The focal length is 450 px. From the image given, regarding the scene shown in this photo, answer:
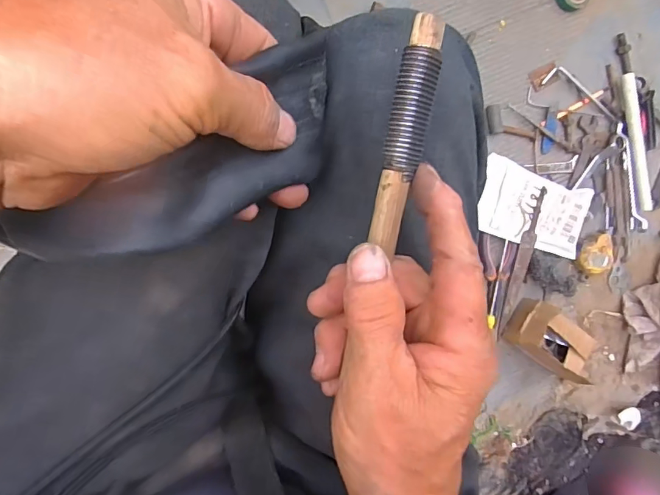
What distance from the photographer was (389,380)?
6.80 inches

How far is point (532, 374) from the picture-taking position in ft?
2.580

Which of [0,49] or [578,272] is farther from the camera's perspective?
[578,272]

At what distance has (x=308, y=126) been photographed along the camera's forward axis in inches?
7.86

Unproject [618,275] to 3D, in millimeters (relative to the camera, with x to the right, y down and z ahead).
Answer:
(511, 49, 788)

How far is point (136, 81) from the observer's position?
120 millimetres

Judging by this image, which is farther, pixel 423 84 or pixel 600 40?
pixel 600 40

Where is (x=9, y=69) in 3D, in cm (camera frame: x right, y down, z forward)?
(-7.5, -4.2, 10.7)

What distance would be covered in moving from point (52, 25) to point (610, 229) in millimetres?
851

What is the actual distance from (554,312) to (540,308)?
0.021 meters

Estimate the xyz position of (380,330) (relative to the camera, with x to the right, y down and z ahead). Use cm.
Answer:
(2.0, 3.2, 17.6)

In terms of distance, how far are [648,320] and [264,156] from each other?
32.75 inches

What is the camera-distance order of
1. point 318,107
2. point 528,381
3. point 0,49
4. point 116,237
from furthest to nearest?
1. point 528,381
2. point 318,107
3. point 116,237
4. point 0,49

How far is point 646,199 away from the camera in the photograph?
28.58 inches

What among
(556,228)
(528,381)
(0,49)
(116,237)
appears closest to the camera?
(0,49)

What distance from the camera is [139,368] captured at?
0.237m

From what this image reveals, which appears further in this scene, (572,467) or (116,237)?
(572,467)

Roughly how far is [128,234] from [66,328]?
8.2cm

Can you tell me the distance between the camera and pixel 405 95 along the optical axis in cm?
18.2

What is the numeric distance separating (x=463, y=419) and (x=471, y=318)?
39 mm

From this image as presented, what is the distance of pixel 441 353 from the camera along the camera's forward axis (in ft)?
0.588

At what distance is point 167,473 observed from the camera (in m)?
0.256

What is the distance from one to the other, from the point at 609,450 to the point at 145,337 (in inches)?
35.31
